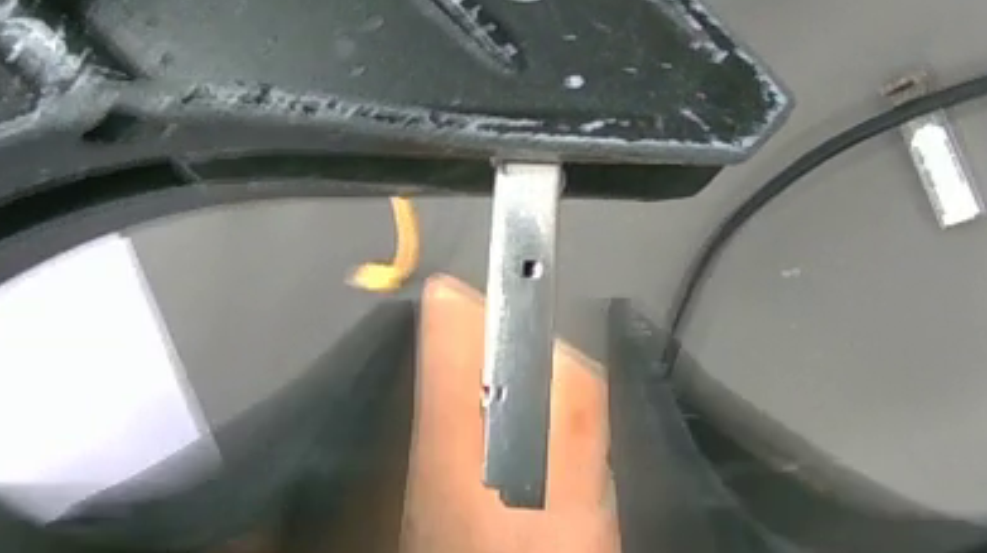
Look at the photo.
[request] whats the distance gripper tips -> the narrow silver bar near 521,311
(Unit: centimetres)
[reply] approximately 2.5 cm
